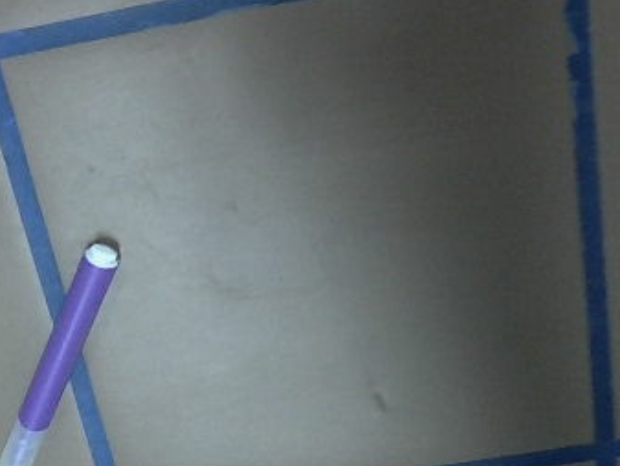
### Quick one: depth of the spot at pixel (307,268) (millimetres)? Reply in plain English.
381mm or so.

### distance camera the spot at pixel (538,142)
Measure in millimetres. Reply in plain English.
Maybe 370mm.

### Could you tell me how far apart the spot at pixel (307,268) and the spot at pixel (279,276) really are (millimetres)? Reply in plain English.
Somewhere around 13mm.

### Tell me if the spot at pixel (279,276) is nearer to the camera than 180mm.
no

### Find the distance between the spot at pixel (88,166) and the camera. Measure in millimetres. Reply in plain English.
360mm, roughly.

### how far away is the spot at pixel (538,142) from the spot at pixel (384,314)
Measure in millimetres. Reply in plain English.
Best guess: 99mm.

